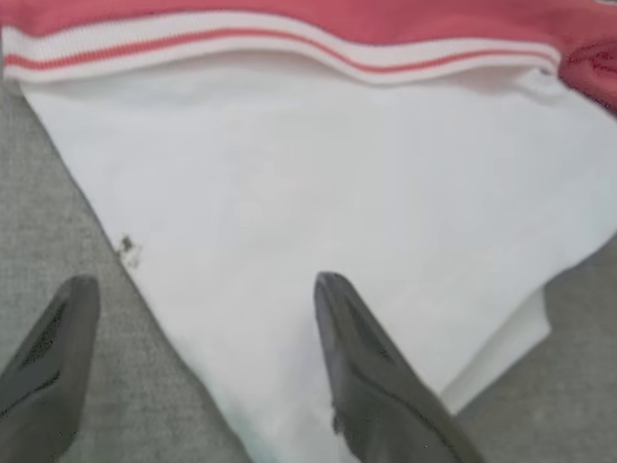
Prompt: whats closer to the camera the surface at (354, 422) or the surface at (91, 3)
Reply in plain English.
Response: Looks like the surface at (354, 422).

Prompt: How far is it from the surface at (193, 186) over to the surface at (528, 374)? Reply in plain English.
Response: roughly 87 mm

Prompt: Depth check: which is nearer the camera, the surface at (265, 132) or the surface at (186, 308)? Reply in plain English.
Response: The surface at (186, 308) is the nearer one.

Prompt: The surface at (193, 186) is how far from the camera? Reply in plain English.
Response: Somewhere near 130 mm.

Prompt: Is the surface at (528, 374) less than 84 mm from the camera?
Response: No

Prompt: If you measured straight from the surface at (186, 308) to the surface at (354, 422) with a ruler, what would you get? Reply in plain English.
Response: They're about 43 mm apart.

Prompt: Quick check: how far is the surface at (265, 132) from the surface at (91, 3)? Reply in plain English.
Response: I get 60 mm.

